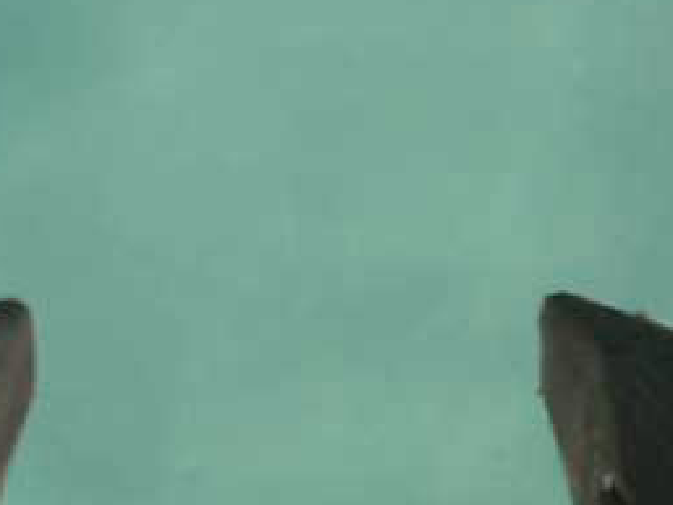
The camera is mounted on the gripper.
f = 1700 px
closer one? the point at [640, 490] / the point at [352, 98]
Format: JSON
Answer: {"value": "point at [640, 490]"}
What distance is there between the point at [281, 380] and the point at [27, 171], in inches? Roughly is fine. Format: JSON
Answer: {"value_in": 3}
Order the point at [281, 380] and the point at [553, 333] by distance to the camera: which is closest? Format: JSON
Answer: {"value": "point at [553, 333]"}
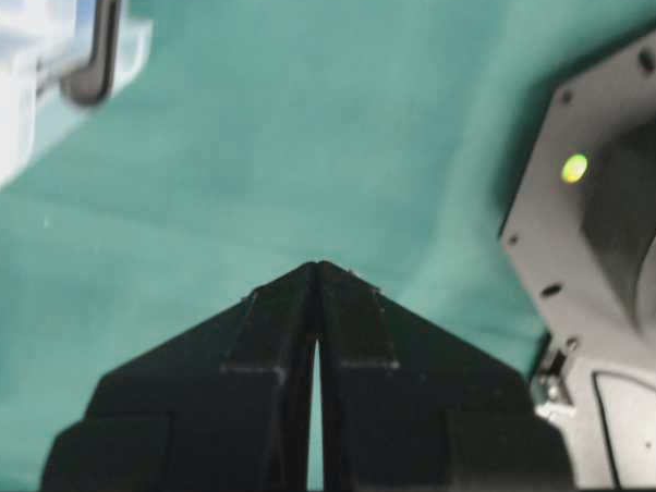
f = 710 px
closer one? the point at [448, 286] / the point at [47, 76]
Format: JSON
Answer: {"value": "point at [47, 76]"}
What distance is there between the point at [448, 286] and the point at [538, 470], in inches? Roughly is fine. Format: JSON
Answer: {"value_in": 14}
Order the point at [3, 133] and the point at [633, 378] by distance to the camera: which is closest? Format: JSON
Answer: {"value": "point at [3, 133]"}
